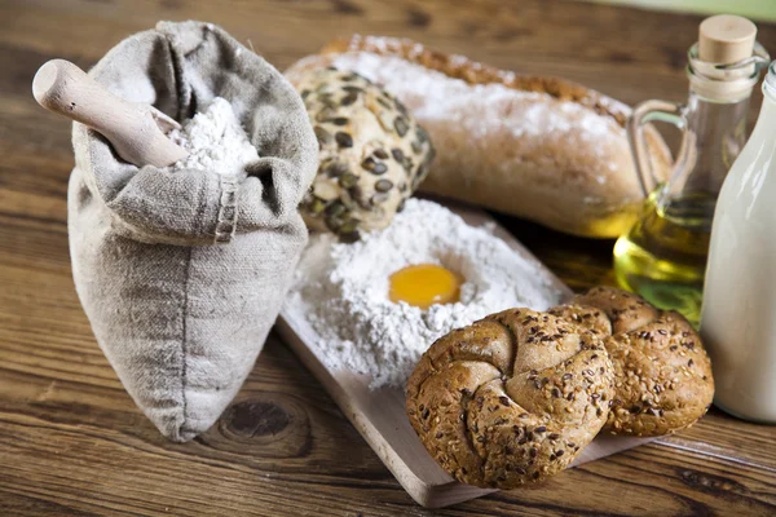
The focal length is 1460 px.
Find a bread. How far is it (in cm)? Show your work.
Pixel: (508, 135)
Endpoints: (325, 49), (640, 199)
Size in pixels = √((640 - 325)² + (199 - 49)²) = 349 px
True size ≈ 22.1 cm
Depth = focal length · true size / size in pixels = 1460 · 22.1 / 349 = 92.5 cm
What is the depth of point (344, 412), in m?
0.810
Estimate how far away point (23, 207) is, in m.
0.951
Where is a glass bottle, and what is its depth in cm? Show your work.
Pixel: (692, 176)
Endpoints: (651, 300), (736, 18)
Size in pixels = √((736 - 651)² + (300 - 18)²) = 295 px
True size ≈ 17.2 cm
Depth = focal length · true size / size in pixels = 1460 · 17.2 / 295 = 85.1 cm
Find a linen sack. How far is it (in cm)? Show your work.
Pixel: (188, 228)
Endpoints: (168, 437), (207, 26)
Size in pixels = √((207 - 168)² + (437 - 26)²) = 413 px
True size ≈ 21.4 cm
Depth = focal length · true size / size in pixels = 1460 · 21.4 / 413 = 75.7 cm
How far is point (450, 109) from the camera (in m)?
0.939
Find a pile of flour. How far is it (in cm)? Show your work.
Pixel: (404, 326)
Endpoints: (295, 316), (538, 264)
Size in pixels = √((538 - 295)² + (316 - 264)²) = 249 px
True size ≈ 14.4 cm
Depth = focal length · true size / size in pixels = 1460 · 14.4 / 249 = 84.4 cm
